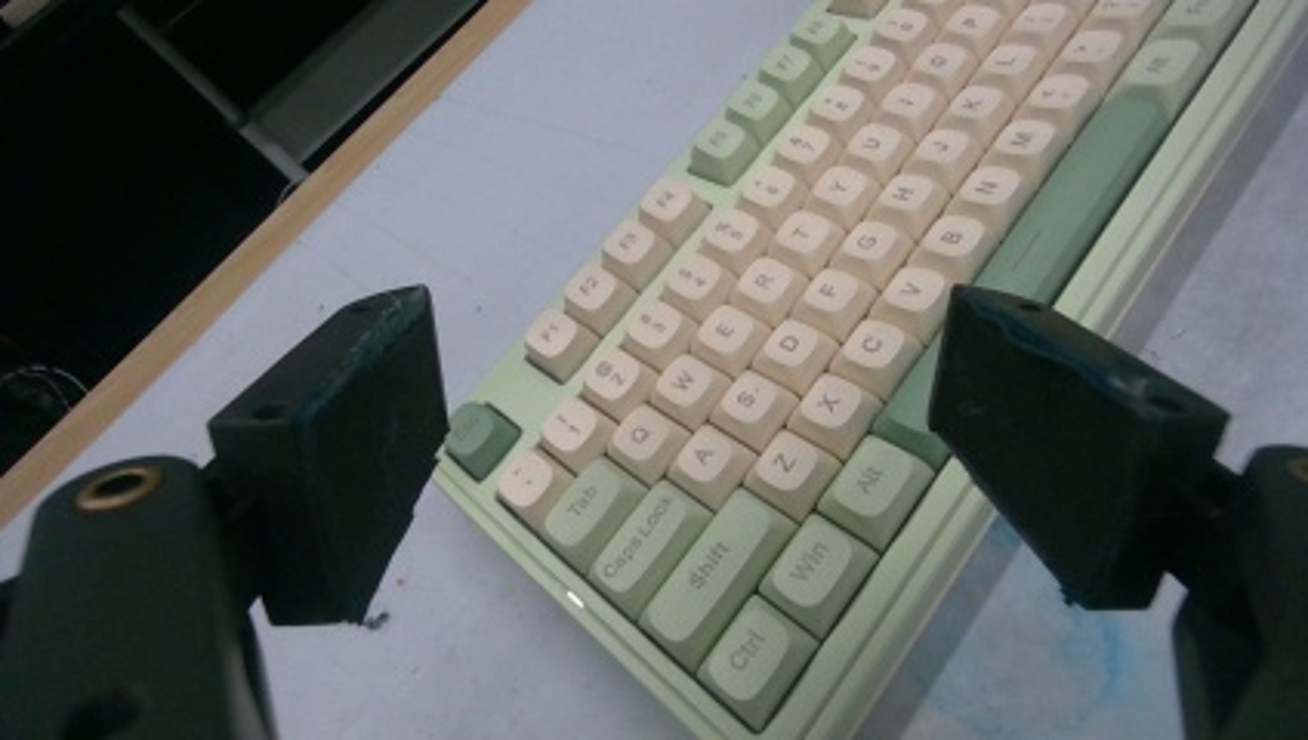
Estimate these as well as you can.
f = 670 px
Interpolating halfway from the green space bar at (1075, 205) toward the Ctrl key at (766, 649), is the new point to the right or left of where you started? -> left
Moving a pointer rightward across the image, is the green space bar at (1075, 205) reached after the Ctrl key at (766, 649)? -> yes
